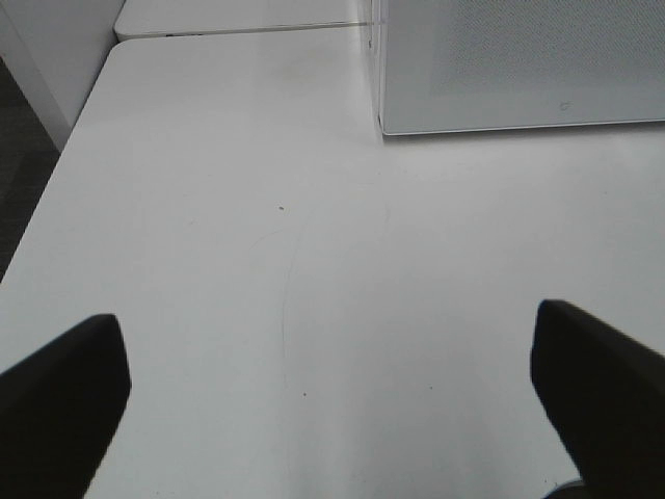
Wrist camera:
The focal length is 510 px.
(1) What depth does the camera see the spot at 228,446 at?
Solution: 0.353 meters from the camera.
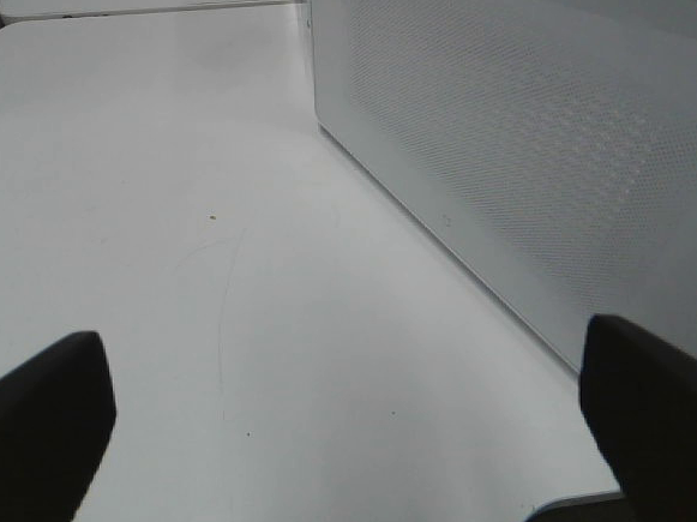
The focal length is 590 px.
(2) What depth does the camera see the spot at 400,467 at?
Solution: 0.353 meters from the camera.
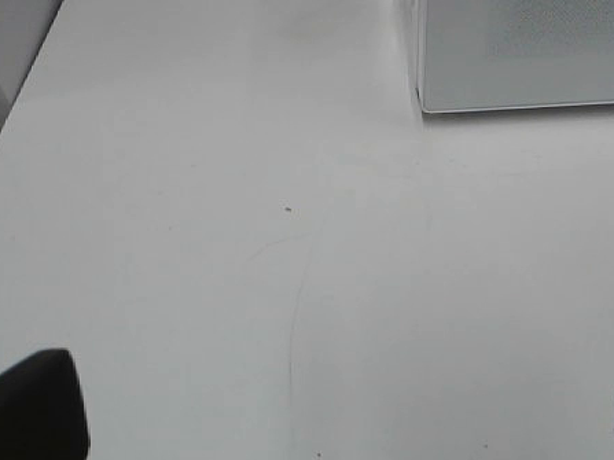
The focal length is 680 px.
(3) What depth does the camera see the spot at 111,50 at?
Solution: 0.656 meters from the camera.
